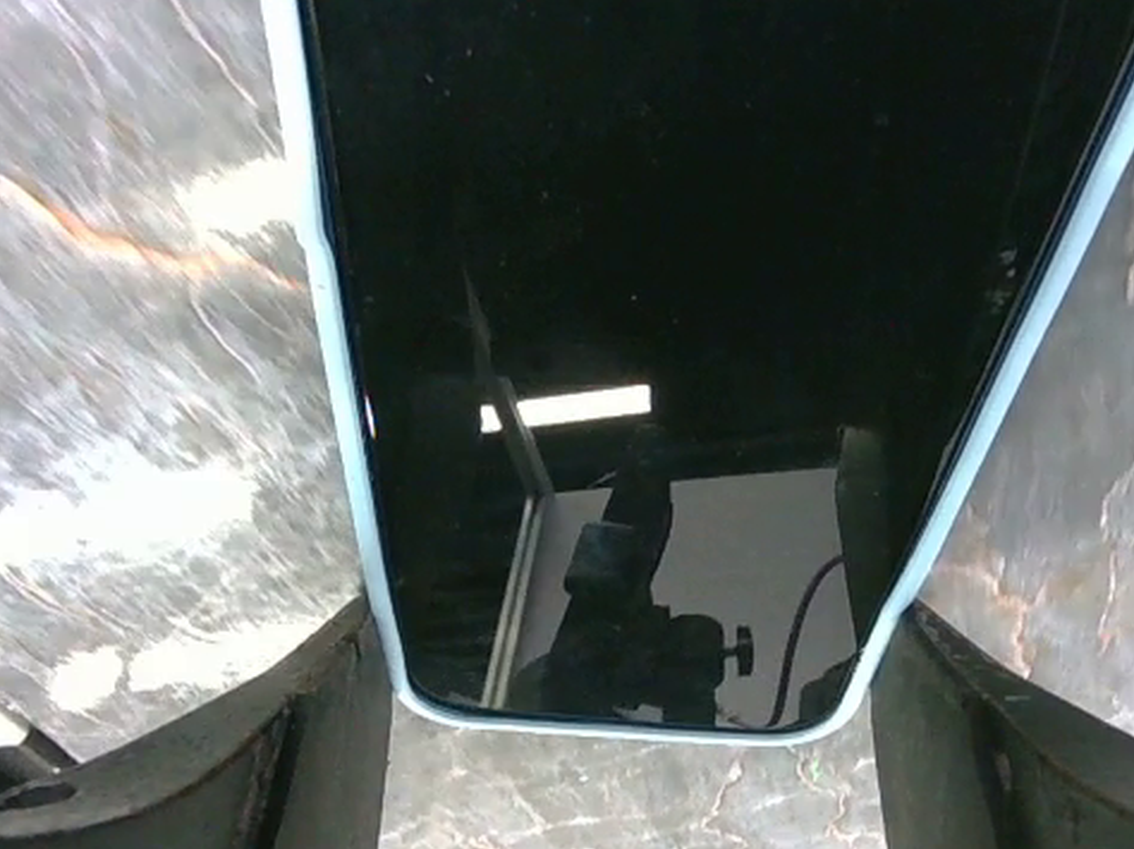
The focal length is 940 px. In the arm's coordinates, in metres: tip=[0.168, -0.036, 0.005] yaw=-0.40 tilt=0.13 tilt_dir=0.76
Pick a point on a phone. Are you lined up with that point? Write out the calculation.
Phone: pixel (697, 226)
Going straight down, the gripper lands at: (644, 619)
Offset right in the image ≈ 0.006 m
Offset up in the image ≈ 0.074 m
Image right, in the arm's axes = (cos(yaw), sin(yaw)) = (cos(-0.40), sin(-0.40)) = (0.921, -0.389)
Image up, in the arm's axes = (-sin(yaw), cos(yaw)) = (0.389, 0.921)
Move = offset right × image right + offset up × image up = 0.006 × (0.921, -0.389) + 0.074 × (0.389, 0.921) = (0.034, 0.066) m
Target = tip + move = (0.168, -0.036) + (0.034, 0.066) = (0.202, 0.030) m
Length of the move = √(0.034² + 0.066²) = 0.074 m
Lined up (within 0.02 m)? 0.074 ≥ 0.02, so no
